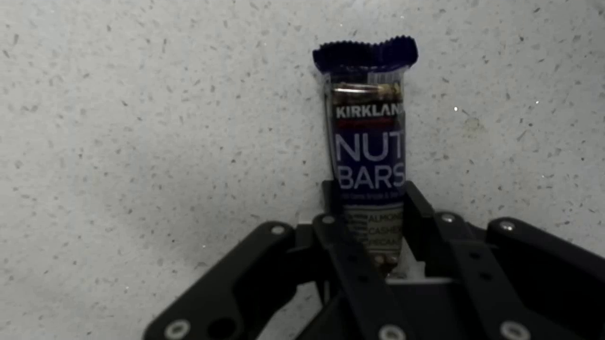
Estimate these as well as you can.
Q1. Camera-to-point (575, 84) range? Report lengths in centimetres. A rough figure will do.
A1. 17 centimetres, roughly.

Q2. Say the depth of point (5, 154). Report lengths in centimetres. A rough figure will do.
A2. Roughly 18 centimetres.

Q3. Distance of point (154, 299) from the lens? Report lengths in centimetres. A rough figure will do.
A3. Maybe 20 centimetres.

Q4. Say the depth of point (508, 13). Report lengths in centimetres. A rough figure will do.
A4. Maybe 16 centimetres.

